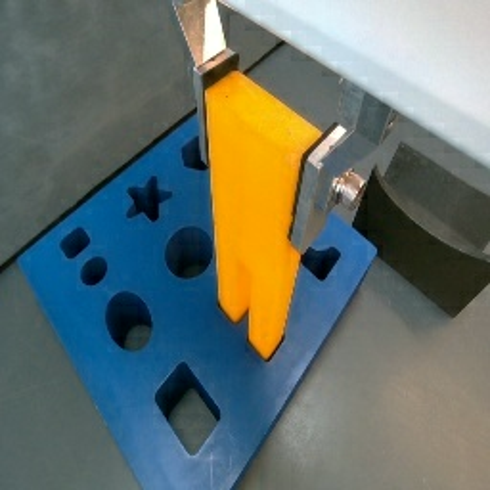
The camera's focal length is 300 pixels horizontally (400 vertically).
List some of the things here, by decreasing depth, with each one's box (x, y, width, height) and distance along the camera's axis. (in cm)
- black curved block: [354, 144, 136, 172]; 33.6 cm
- blue shape sorting board: [19, 119, 356, 371]; 25.1 cm

